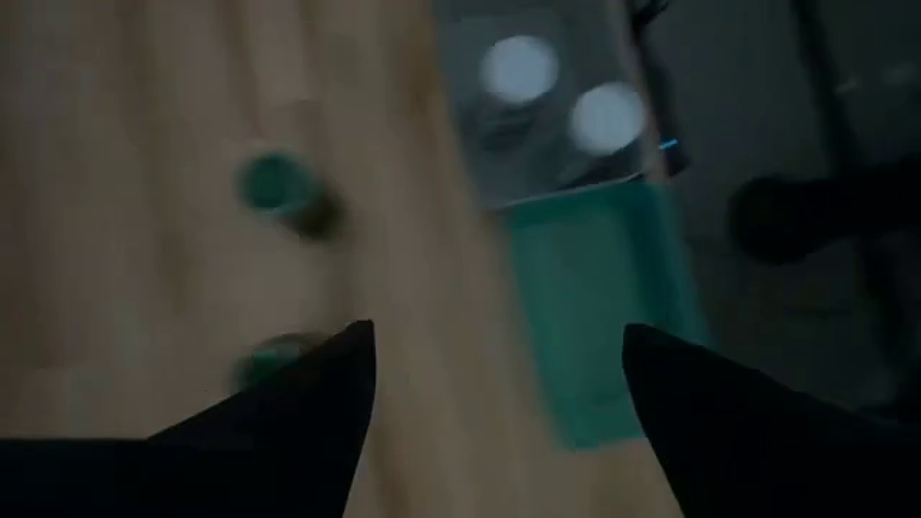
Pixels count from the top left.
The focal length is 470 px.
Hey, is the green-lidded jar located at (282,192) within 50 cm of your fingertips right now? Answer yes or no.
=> Yes
